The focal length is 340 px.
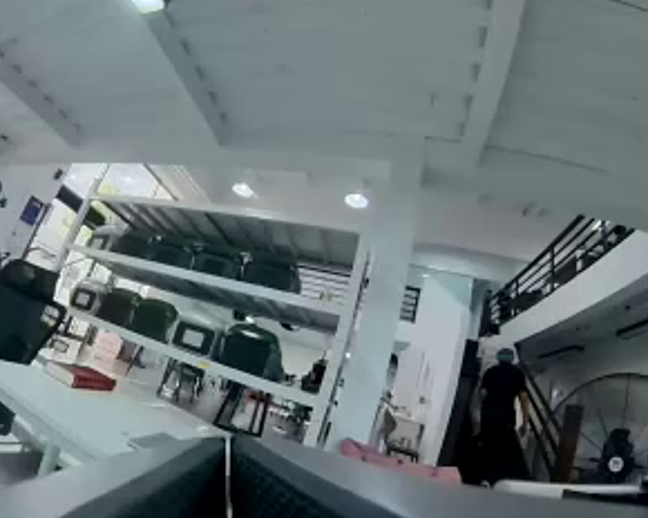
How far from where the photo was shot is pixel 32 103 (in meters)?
2.707

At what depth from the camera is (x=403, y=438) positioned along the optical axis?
4.179 meters

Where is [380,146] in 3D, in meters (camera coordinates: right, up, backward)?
(0.481, 0.911, -2.773)

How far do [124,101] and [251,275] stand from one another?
2.490m

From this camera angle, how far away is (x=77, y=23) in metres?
1.949

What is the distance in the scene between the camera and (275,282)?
1.908m

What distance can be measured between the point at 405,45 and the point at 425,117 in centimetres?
62.3

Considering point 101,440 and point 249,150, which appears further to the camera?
point 249,150

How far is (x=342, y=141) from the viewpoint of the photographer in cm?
284.0

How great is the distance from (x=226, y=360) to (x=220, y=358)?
0.158ft

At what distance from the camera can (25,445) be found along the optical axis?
175.4cm

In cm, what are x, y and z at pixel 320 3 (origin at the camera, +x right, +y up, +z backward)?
(5.6, 153.4, -181.5)

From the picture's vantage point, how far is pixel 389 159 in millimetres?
2718

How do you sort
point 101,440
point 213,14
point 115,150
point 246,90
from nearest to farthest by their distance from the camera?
point 101,440 < point 213,14 < point 246,90 < point 115,150

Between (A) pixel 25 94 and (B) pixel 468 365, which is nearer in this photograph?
(A) pixel 25 94

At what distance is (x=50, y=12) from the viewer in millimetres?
1816

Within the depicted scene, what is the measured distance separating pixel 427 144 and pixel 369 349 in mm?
1662

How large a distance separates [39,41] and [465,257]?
7730 mm

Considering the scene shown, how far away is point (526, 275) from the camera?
670.7cm

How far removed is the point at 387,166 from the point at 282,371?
179.0cm

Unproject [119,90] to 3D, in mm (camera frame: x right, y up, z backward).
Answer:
(-1888, 1700, -2704)

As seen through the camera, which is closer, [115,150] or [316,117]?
[316,117]

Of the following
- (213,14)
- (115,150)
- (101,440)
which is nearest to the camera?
(101,440)
